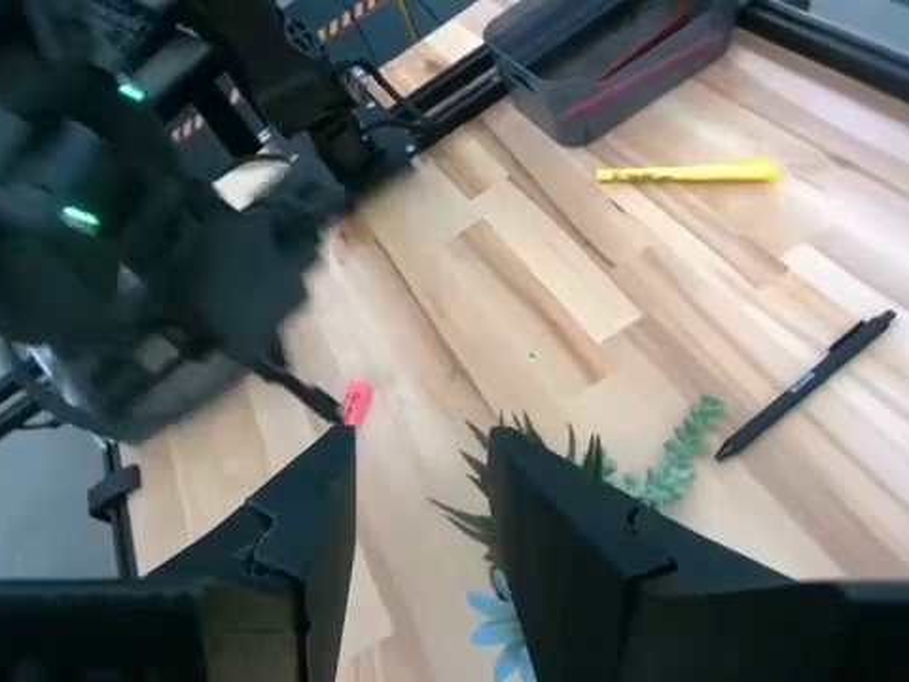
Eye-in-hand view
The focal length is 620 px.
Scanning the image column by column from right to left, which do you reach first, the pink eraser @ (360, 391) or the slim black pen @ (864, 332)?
the slim black pen
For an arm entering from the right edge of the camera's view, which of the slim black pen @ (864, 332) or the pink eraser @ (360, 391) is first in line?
the slim black pen
